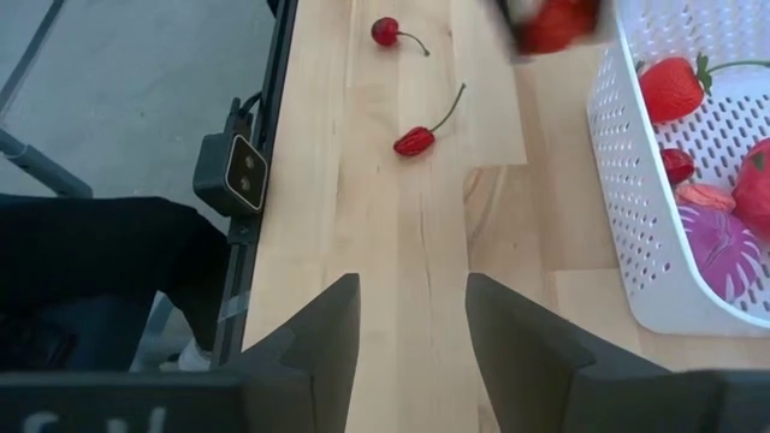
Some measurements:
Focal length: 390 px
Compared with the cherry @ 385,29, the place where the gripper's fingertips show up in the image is lower.
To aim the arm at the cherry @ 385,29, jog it 0.8 centimetres left and 9.1 centimetres up.
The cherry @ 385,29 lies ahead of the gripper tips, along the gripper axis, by 27.5 centimetres.
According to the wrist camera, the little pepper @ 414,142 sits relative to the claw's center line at 0.8 centimetres up.
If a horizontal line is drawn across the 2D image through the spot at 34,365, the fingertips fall above it.
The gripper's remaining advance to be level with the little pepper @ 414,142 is 19.3 centimetres.
